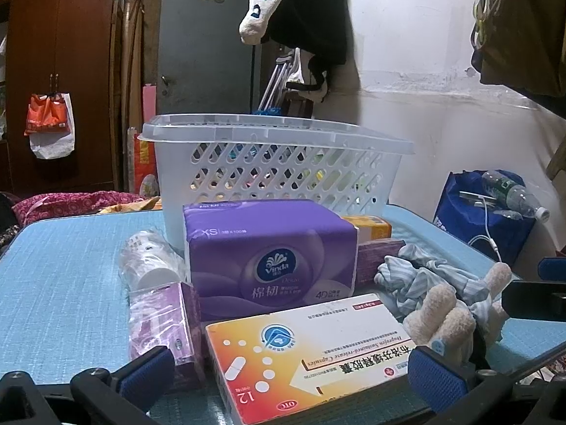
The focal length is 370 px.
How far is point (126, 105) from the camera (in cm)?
225.2
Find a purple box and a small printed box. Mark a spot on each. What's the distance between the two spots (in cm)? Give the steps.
Purple box: pixel (256, 256), depth ≈ 23.4 cm
Small printed box: pixel (292, 368), depth ≈ 18.8 cm
Offset in the image plane ≈ 6.5 cm
Depth offset = 23.4 − 18.8 = 4.6 cm
Straight-line distance = √(offset in the image plane² + depth offset²) = √(6.5² + 4.6²) = 8.0 cm
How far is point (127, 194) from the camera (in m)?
1.269
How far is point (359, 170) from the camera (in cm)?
35.6
